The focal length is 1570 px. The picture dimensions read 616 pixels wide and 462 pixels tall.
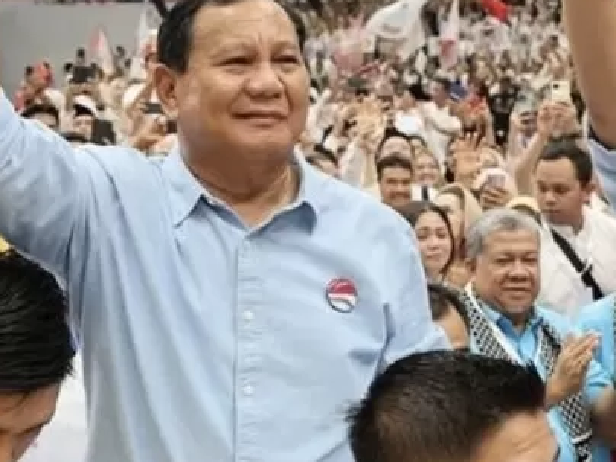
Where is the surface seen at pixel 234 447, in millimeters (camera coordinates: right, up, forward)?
(-99, -290, 2140)

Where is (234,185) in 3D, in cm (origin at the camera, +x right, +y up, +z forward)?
(-11, 7, 228)

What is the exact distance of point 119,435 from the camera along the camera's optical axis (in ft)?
7.10

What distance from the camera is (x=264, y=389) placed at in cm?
216

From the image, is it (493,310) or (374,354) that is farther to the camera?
(493,310)

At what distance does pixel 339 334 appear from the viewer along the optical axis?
7.20 ft

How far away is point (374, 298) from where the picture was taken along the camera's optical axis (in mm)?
2253

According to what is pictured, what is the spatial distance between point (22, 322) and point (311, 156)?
5.42 metres

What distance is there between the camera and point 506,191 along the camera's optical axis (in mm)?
6648

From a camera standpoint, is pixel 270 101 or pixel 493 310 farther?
pixel 493 310

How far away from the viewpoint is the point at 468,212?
5.96 meters

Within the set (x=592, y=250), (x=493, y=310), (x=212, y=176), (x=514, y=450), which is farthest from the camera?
(x=592, y=250)

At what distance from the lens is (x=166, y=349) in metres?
2.17

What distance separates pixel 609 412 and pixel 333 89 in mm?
11185

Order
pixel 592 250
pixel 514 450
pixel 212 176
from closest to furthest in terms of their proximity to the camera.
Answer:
pixel 514 450, pixel 212 176, pixel 592 250

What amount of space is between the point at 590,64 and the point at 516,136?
805 centimetres

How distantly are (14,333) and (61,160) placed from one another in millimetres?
240

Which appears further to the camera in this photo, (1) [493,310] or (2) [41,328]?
(1) [493,310]

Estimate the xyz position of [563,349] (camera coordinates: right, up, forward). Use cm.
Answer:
(59, -28, 364)

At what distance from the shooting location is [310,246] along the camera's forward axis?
2.24 m

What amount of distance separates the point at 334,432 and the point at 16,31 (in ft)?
91.4

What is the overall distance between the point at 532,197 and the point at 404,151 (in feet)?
2.38

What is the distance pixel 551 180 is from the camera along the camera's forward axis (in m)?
5.33
